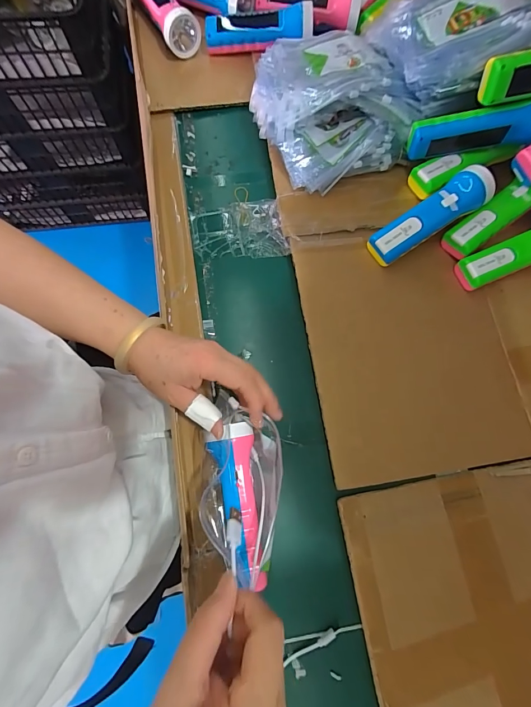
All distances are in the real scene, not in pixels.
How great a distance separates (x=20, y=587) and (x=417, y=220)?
19.39 inches

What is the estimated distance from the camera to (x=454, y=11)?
1.281 feet

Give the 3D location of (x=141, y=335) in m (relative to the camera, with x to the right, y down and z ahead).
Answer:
(-0.117, -0.017, 0.307)

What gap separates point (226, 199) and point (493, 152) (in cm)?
36.0

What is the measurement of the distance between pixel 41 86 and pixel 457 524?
3.917 feet

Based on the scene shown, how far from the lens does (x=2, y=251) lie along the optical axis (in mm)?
297

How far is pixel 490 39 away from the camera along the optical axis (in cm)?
36.5

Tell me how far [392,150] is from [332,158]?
85mm

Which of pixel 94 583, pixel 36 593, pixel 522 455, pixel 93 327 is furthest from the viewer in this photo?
pixel 522 455

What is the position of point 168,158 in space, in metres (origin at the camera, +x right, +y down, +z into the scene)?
(-0.144, -0.291, 0.481)

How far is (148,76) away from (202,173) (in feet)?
0.845

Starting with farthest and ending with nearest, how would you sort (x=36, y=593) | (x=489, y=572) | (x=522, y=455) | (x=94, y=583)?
(x=522, y=455)
(x=489, y=572)
(x=94, y=583)
(x=36, y=593)

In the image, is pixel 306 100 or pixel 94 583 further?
pixel 306 100

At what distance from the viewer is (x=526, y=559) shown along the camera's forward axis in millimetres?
355

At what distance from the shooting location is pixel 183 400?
0.992 feet

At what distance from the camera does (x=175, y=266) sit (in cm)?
44.6

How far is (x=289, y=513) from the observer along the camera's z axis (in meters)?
0.372

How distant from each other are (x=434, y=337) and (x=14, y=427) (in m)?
0.436

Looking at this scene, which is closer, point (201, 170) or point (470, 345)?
point (470, 345)

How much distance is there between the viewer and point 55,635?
0.655 feet

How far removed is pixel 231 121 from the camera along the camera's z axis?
49.6 cm

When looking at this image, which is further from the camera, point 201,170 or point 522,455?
point 201,170

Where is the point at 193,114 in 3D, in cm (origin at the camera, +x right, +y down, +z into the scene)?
(-11.1, -36.8, 49.9)
